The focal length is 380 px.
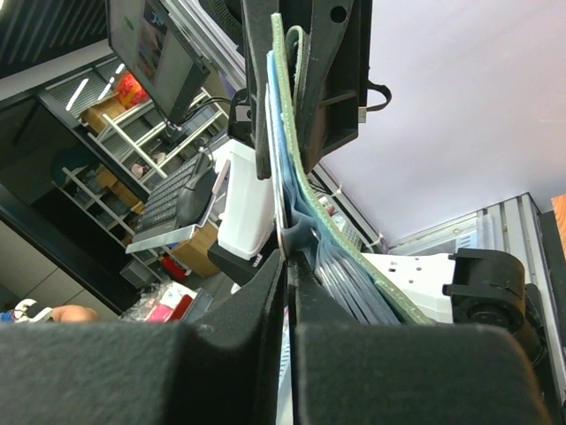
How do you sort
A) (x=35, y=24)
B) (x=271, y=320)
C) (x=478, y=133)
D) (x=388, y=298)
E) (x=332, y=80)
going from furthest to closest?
(x=35, y=24) → (x=478, y=133) → (x=332, y=80) → (x=388, y=298) → (x=271, y=320)

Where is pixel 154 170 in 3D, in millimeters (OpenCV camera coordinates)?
(-1416, -464, 4288)

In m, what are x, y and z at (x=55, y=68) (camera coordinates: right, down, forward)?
(-2.403, -1.521, 4.124)

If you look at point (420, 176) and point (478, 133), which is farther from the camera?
point (420, 176)

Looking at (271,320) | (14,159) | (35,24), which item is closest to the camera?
(271,320)

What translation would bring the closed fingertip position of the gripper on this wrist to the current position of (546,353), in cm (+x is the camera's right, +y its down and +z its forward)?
(28.8, 13.7, 25.1)

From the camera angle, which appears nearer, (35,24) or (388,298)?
(388,298)

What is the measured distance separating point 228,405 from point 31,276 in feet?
14.613

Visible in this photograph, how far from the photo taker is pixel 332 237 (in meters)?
0.118

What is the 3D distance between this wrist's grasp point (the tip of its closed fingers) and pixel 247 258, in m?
0.335

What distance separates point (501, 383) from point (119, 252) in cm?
480.8

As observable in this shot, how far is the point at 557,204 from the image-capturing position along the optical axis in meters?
0.563

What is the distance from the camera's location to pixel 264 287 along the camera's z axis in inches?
4.08

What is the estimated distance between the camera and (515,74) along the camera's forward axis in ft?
1.723

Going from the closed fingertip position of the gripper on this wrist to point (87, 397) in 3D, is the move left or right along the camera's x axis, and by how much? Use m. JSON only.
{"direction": "left", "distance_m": 0.018}

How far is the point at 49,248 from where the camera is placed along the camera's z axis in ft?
12.136

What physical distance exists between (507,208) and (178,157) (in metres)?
4.246

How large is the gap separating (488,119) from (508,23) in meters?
0.138

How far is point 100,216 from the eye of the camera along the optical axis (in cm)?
438.0

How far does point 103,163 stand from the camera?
4160mm

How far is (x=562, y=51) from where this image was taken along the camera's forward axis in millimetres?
488

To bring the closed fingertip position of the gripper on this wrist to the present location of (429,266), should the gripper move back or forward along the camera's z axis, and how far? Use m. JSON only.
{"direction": "forward", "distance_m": 0.260}

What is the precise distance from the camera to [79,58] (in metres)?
4.347

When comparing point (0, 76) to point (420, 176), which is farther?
point (0, 76)

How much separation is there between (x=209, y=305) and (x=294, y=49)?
369.5 centimetres

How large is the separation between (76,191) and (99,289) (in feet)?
3.749

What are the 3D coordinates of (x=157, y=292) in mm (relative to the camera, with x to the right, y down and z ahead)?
(-1225, 790, 3818)
